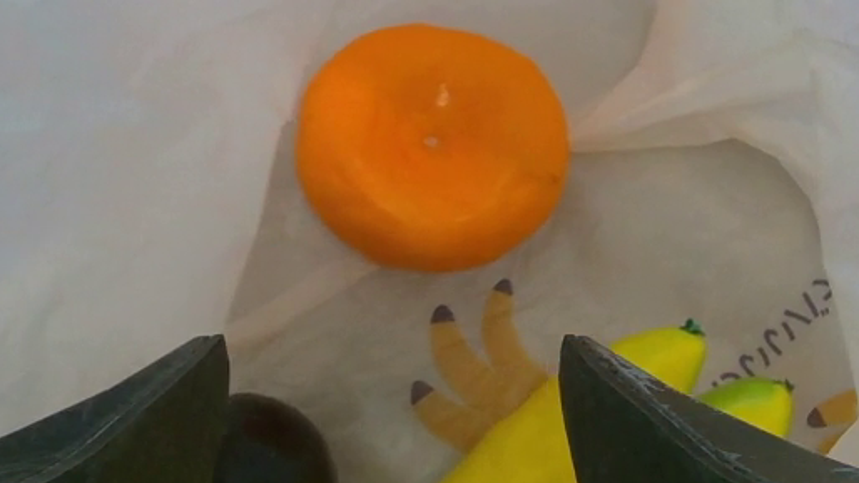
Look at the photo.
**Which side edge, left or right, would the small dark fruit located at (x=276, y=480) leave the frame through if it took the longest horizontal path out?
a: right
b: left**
a

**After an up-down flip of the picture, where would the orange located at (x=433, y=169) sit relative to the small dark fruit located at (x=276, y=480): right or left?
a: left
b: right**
b

